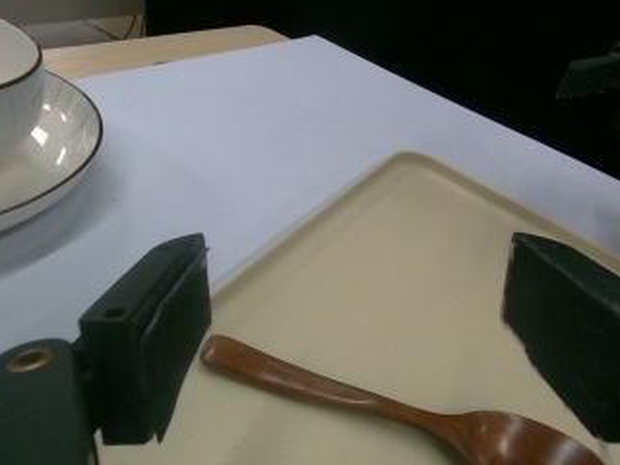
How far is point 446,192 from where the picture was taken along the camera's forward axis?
0.365 meters

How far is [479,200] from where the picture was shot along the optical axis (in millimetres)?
369

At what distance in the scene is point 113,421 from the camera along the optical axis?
0.070 meters

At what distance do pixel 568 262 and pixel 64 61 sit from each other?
0.467 m

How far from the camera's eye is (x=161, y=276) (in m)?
0.079

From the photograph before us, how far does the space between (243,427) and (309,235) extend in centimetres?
12.8

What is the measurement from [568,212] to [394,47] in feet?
3.159

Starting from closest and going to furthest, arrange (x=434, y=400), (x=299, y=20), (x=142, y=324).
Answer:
(x=142, y=324)
(x=434, y=400)
(x=299, y=20)

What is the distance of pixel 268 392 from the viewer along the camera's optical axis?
185 mm

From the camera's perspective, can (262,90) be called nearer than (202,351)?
No

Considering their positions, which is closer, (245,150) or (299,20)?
(245,150)

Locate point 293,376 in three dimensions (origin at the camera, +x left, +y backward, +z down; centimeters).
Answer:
(0.7, -18.6, 6.4)

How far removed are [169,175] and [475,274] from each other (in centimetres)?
22.2

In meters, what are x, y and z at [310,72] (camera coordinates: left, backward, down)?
(-0.001, -0.500, -0.190)

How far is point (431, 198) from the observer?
1.148 feet

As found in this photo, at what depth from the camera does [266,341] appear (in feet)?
0.670

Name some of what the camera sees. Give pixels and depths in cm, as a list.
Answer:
- brown wooden spoon (390,407): 18.4 cm

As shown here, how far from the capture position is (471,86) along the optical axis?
44.82 inches
